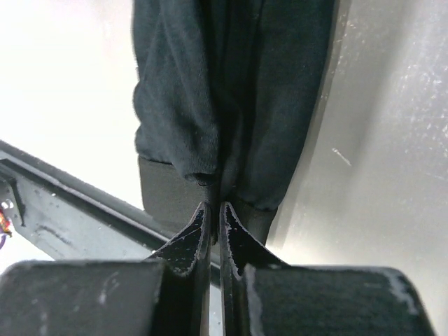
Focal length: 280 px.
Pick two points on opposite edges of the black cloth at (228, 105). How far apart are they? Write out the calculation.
Actual span ≈ 9.4 cm
Edges: (134, 105), (313, 105)
Span in the image = 313 - 134 = 179 px
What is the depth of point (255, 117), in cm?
13.5
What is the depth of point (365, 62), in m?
0.11
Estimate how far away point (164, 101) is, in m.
0.13
